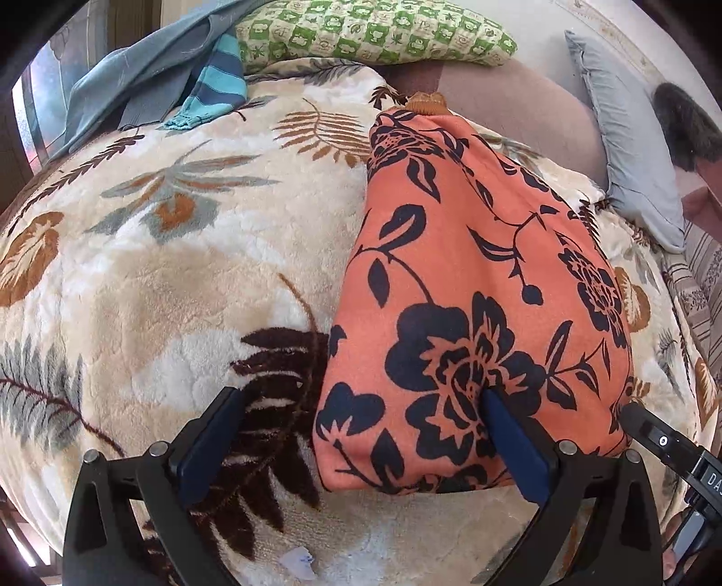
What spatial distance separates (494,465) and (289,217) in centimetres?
18.1

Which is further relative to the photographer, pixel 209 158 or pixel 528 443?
pixel 209 158

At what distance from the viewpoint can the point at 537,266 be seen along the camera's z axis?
121mm

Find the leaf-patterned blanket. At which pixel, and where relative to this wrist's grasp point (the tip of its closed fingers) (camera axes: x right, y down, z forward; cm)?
[171,280], offset (-9.7, -5.0, -1.2)

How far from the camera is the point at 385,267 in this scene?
0.094 metres

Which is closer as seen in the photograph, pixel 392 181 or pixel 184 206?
pixel 392 181

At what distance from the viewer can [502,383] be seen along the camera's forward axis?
0.103 m

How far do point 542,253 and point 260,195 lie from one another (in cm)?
19.1

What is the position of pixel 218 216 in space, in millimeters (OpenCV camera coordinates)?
(-95, -63, 162)

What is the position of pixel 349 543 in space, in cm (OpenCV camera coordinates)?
(-0.4, 9.7, 8.4)

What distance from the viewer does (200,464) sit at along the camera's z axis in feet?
0.219

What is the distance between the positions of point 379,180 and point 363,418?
4.23 inches

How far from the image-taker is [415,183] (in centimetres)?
11.5

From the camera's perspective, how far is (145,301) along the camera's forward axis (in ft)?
0.354

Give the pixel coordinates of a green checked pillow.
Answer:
(374, 33)

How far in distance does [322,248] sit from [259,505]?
142 mm

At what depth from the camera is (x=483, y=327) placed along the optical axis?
0.326 ft

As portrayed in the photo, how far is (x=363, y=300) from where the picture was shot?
91mm

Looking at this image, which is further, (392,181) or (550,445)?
(392,181)
